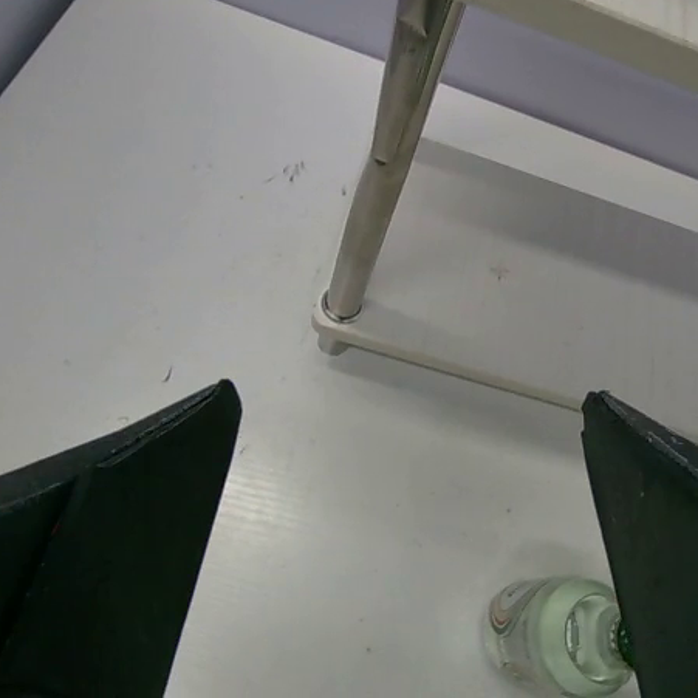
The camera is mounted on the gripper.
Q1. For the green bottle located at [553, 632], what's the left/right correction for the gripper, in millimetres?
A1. Right by 72 mm.

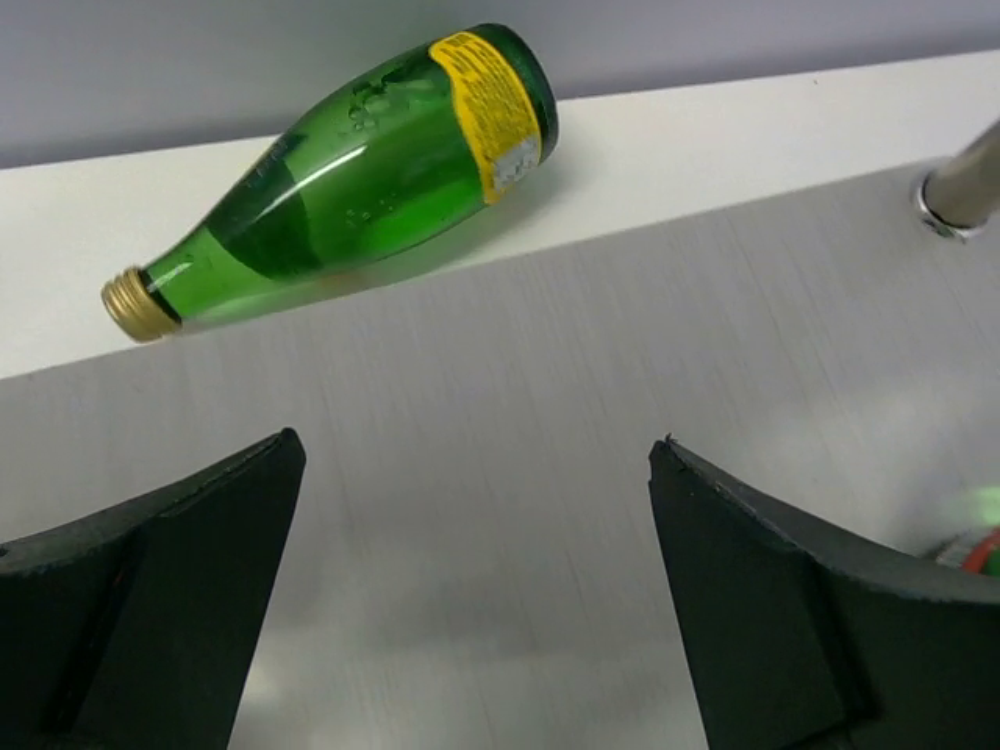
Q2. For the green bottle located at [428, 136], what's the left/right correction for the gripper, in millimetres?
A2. Left by 19 mm.

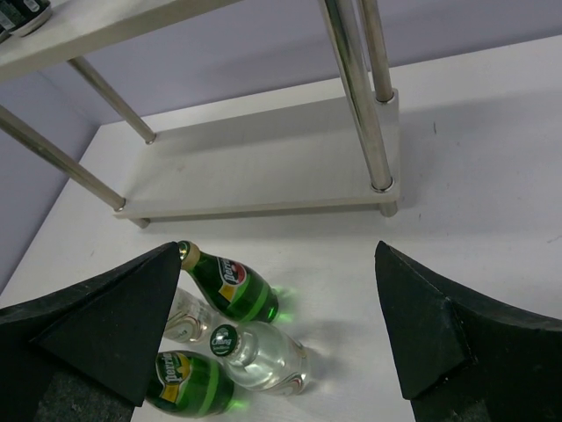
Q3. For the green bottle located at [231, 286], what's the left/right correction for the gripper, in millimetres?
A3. Left by 59 mm.

